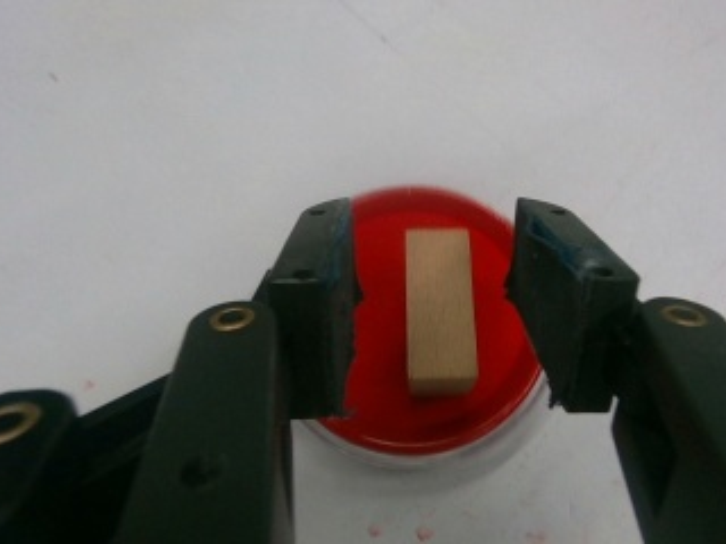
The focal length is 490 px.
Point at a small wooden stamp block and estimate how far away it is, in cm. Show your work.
Pixel: (443, 309)
Endpoints: (408, 313), (474, 311)
Size in pixels = √((474 - 408)² + (313 - 311)²) = 66 px
Real size ≈ 1.5 cm
Distance = focal length × real size / size in pixels = 490 × 1.5 / 66 = 11.1 cm
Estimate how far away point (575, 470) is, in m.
0.131
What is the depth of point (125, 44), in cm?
20.0
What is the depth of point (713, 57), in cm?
18.6
